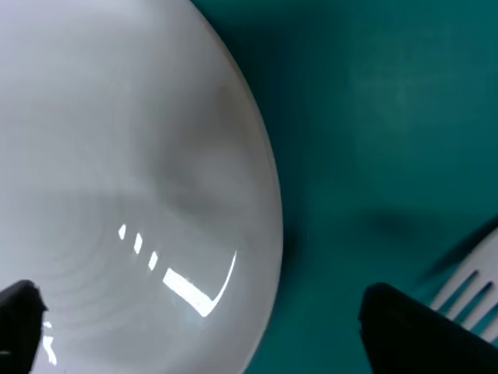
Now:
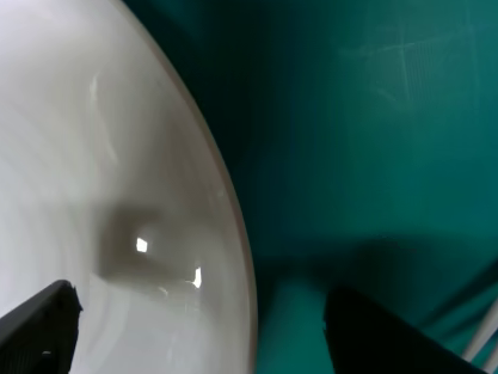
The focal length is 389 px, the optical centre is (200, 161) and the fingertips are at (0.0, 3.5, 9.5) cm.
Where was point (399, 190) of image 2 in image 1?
[391, 183]
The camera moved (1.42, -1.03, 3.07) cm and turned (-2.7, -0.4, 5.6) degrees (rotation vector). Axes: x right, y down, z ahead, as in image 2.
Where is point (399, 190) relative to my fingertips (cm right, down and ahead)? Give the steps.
In image 1: (391, 183)
Lens distortion: small
Corrected for the turn = (391, 183) rotated by (2.7, 0.4, -5.6) degrees = (395, 146)
Shift in y = 146 − 190 = -44 px
Pixels from centre = 146 − 161 = -15 px
Depth = (focal length × move down − pixels from centre × move ahead) ÷ shift = (389 × (-1.03) − (-15) × 3.07) ÷ (-44) = (-400.67 − (-46.05)) ÷ (-44) = -354.62 ÷ (-44) = 8.1 cm
Right of the camera = (x − centre x) × depth ÷ focal length = (399 − 200) × 8.1 ÷ 389 = 4.1 cm
Down from the camera = (y − centre y) × depth ÷ focal length = (190 − 161) × 8.1 ÷ 389 = 0.6 cm
From the fingertips = (right, down, depth) − fingertips = (4.1, 0.6, 8.1) − (0.0, 3.5, 9.5) = (4.1, -2.9, -1.4) cm
Between the fingers? no
